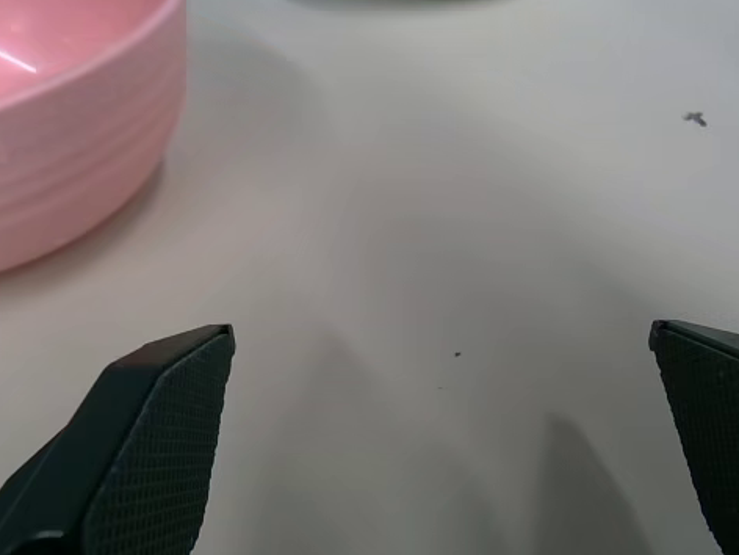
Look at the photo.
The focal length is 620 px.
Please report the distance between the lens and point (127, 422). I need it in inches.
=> 2.6in
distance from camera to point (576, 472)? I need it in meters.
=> 0.117m
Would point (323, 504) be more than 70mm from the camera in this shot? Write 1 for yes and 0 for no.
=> 1
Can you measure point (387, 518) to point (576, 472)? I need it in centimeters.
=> 3.7cm
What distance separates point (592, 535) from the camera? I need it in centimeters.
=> 10.8cm
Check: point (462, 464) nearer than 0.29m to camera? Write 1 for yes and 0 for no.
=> 1
